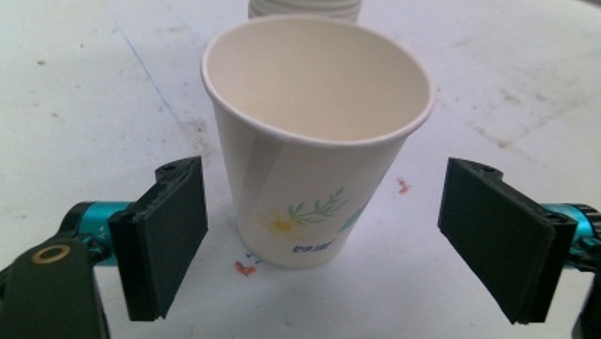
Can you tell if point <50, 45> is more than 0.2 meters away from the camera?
Yes.

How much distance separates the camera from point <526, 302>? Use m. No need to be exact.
Approximately 0.07 meters.

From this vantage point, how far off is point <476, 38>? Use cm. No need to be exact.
Approximately 36 centimeters.

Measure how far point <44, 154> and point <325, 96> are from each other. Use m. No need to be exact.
Approximately 0.15 meters.

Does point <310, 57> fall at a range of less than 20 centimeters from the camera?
Yes.

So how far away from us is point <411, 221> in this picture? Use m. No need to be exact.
Approximately 0.17 meters.

